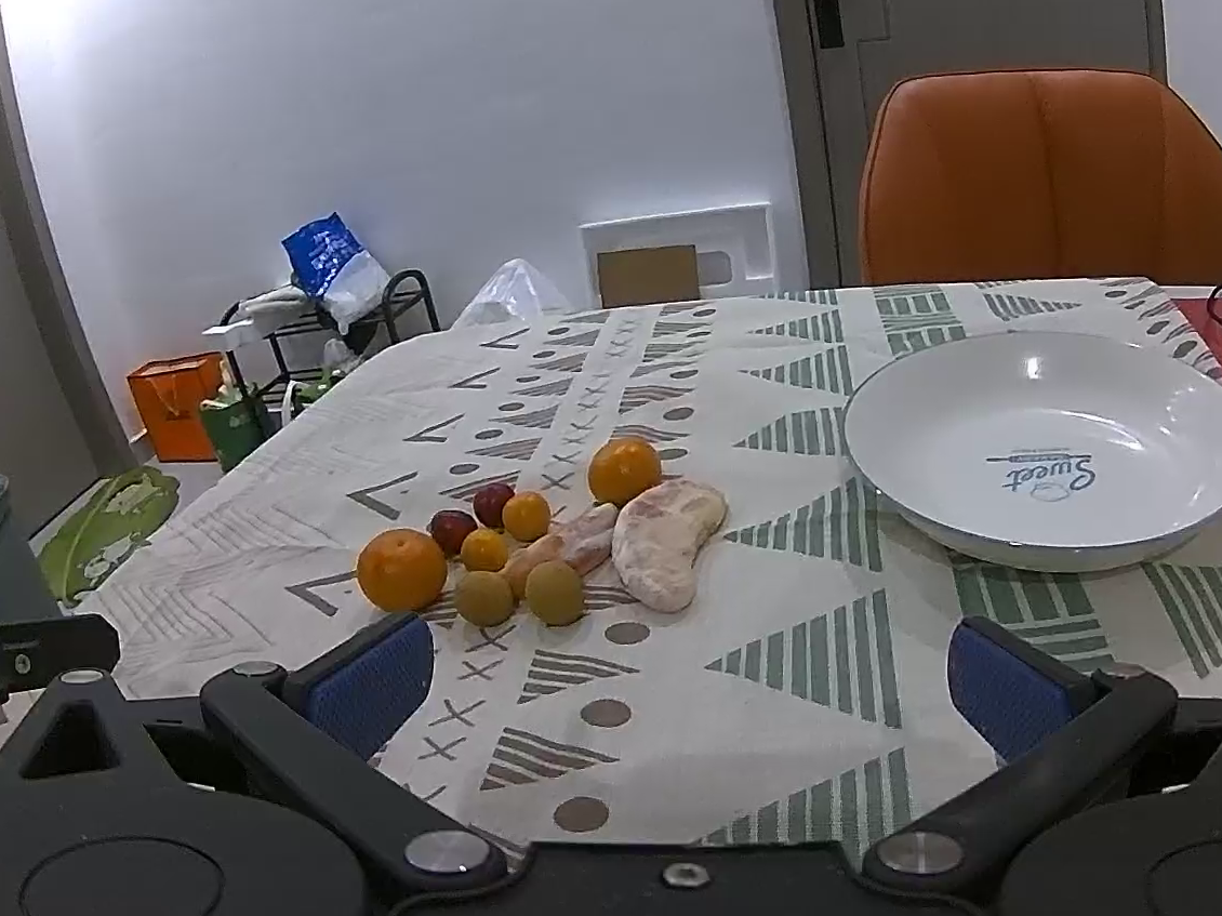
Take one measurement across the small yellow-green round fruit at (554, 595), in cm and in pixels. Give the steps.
Actual size ≈ 2.8 cm
Opposite edges: (552, 560), (557, 626)
Size in the image = √((557 − 552)² + (626 − 560)²) = 66 px
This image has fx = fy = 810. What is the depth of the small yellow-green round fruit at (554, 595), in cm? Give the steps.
Distance = focal length × actual size / size in the image = 810 × 2.8 / 66 = 34.4 cm
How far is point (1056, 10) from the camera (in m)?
1.447
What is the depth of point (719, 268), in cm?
186.1
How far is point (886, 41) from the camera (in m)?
1.566
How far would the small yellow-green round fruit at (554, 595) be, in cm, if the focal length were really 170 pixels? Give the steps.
Distance = focal length × actual size / size in the image = 170 × 2.8 / 66 = 7.2 cm
